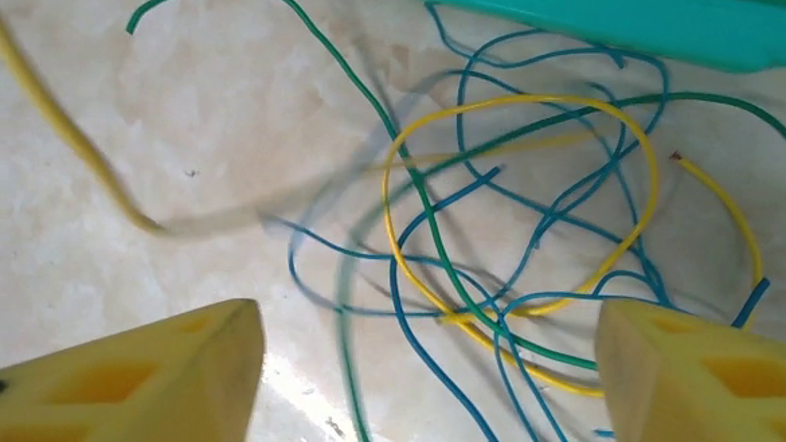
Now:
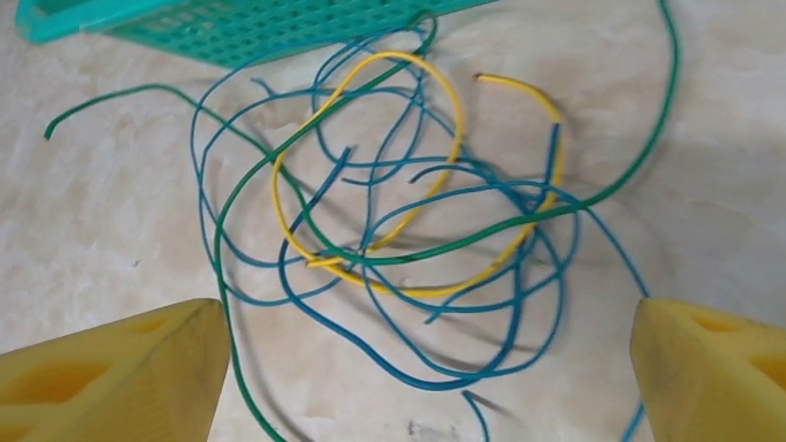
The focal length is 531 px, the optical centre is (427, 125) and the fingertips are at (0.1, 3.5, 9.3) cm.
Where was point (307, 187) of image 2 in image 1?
[431, 189]
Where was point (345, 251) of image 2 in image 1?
[483, 312]
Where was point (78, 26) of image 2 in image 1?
out of view
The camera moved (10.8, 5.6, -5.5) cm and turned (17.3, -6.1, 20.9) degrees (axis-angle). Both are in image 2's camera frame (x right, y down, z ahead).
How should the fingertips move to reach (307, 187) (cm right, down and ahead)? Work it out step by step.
Same point in image 1: (431, 189)
Lens distortion: small
Corrected for the turn = (431, 189) rotated by (-17.3, 6.1, -20.9) degrees = (546, 344)
Disparity in x = 546 − 307 = 239 px
Pixels from centre = 546 − 427 = 119 px
Depth = (focal length × move right − pixels from centre × move ahead) / disparity = (531 × 10.8 − 119 × (-5.5)) / 239 = (5734.8 − (-654.5)) / 239 = 6389.3 / 239 = 26.7 cm
Right of the camera = (x − centre x) × depth / focal length = (307 − 427) × 26.7 / 531 = -6.0 cm
Down from the camera = (y − centre y) × depth / focal length = (187 − 125) × 26.7 / 531 = 3.1 cm
From the fingertips = (right, down, depth) − fingertips = (-6.0, 3.1, 26.7) − (0.1, 3.5, 9.3) = (-6.1, -0.4, 17.4) cm
Between the fingers? no
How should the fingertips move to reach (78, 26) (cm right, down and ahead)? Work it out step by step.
Same point in image 1: out of view, so can't triangulate
Depth by eye ≈ 22.4 cm
Right of the camera ≈ -14.9 cm
Down from the camera ≈ -4.2 cm
From the fingertips = (right, down, depth) − fingertips = (-14.9, -4.2, 22.4) − (0.1, 3.5, 9.3) = (-15.0, -7.7, 13.1) cm
Between the fingers? no
